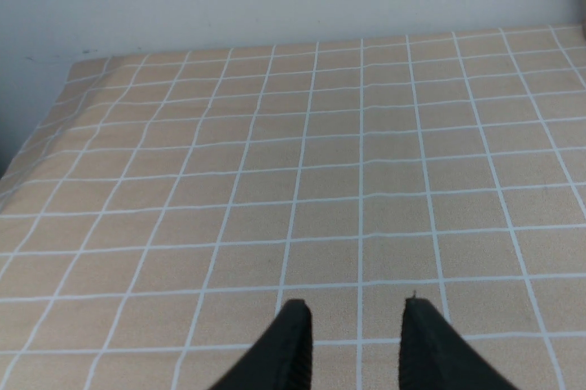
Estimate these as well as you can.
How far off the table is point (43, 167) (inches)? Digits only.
0.0

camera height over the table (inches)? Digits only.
9.3

